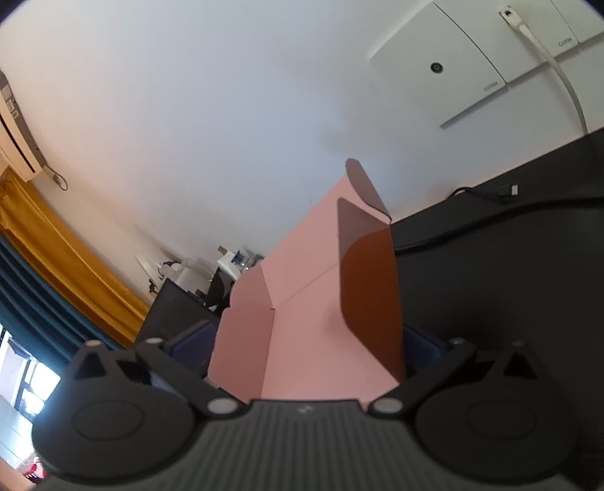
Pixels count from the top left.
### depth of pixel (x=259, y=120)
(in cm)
32.3

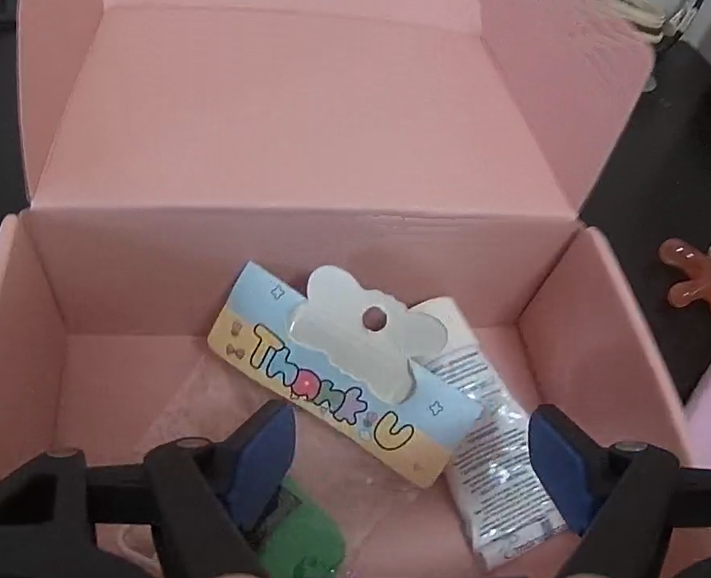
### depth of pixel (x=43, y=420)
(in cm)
15.0

